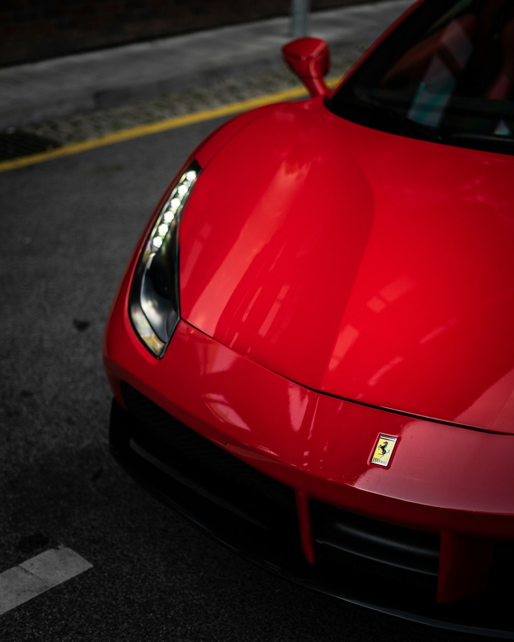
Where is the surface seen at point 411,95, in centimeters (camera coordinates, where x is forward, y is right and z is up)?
(253, 53, 77)

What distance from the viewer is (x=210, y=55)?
7.79m

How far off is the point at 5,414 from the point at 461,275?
1708 mm

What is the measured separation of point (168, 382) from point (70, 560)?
0.66 metres

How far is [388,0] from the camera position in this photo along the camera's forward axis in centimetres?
1098

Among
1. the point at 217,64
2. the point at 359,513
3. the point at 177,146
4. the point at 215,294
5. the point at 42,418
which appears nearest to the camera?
the point at 359,513

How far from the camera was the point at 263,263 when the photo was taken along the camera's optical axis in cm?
186

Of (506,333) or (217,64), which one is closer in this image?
(506,333)

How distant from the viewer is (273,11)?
9688 millimetres

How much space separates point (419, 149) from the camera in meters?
2.15

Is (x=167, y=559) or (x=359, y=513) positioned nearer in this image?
(x=359, y=513)

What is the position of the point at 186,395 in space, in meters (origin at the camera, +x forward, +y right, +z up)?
(1.70, -0.16, -0.17)

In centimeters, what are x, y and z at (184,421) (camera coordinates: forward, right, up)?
(172, -17, -23)

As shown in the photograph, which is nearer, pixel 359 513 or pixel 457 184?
pixel 359 513

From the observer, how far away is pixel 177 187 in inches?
89.4

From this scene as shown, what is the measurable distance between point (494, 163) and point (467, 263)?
1.48 feet

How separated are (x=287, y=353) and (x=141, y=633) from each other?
793 mm

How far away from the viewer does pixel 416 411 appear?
1.52 metres

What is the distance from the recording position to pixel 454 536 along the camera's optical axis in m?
1.43

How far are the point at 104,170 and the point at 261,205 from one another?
3.23 m

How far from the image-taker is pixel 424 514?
142 cm

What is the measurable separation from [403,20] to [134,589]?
7.00 ft

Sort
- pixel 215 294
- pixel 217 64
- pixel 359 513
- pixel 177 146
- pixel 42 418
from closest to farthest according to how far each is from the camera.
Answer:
pixel 359 513 → pixel 215 294 → pixel 42 418 → pixel 177 146 → pixel 217 64
